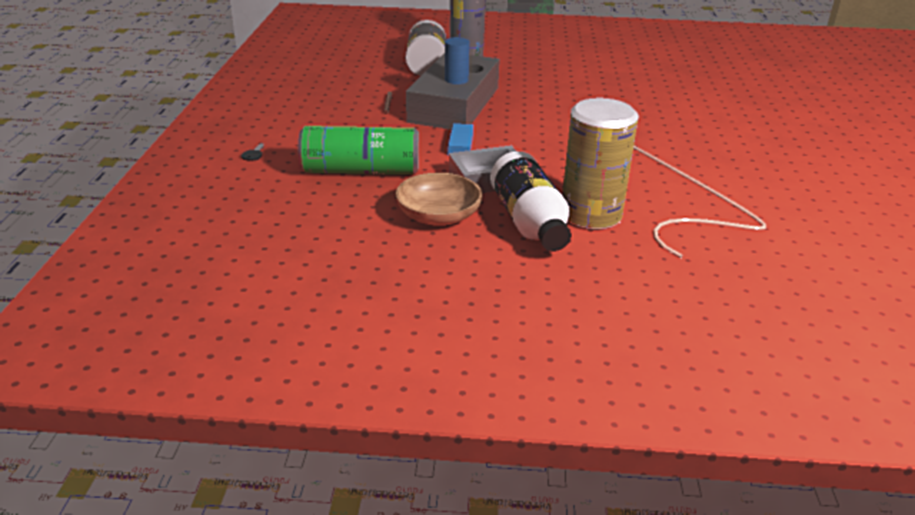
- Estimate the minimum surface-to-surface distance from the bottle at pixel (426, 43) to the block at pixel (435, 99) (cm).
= 1.5
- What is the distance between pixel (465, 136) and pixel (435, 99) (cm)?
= 7.3
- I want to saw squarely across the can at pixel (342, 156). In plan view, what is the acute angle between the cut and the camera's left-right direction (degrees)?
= 89
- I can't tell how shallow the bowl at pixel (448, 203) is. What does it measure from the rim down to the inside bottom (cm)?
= 2.4
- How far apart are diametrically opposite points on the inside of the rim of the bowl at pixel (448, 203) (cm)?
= 8.5
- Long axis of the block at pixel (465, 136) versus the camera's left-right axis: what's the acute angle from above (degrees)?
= 85
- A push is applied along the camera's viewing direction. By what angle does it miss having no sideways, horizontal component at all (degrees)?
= 56
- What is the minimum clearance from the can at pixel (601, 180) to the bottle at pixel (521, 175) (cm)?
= 0.8
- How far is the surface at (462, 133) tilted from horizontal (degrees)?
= 1
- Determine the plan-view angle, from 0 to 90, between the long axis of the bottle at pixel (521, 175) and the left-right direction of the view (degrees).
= 76
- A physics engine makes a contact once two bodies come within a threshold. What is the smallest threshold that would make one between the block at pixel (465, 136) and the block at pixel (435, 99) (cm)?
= 0.8
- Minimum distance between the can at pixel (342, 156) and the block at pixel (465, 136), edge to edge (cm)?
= 4.2
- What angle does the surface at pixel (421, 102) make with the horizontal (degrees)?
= 90
